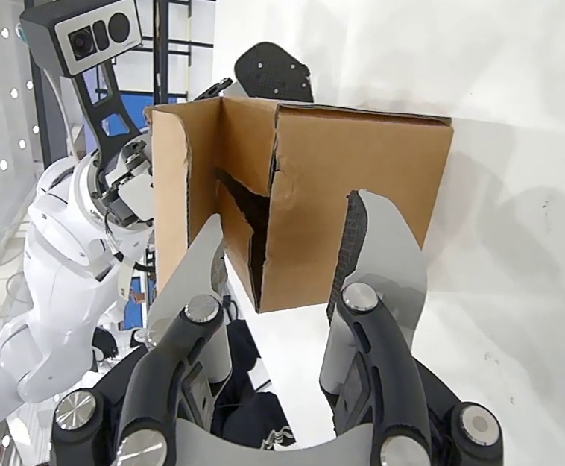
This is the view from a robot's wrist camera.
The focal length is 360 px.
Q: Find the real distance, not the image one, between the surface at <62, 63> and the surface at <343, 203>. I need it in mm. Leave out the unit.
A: 200
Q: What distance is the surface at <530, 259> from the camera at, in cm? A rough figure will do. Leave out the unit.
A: 12
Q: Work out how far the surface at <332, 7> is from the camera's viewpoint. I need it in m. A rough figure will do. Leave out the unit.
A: 0.23
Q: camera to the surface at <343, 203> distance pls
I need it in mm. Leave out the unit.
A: 135
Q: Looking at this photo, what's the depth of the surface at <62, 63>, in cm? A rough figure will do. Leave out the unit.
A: 22
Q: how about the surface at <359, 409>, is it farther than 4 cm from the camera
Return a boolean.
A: True
